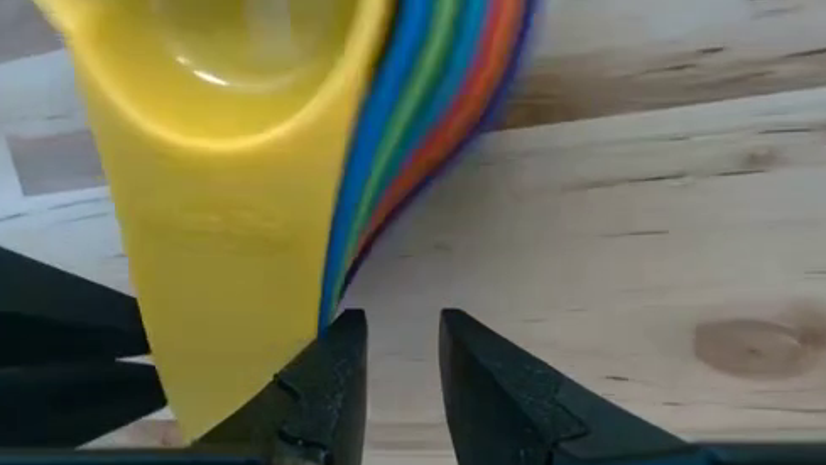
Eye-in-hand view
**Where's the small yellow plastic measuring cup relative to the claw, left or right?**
left

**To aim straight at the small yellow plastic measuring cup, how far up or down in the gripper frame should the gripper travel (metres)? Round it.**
0.06 up

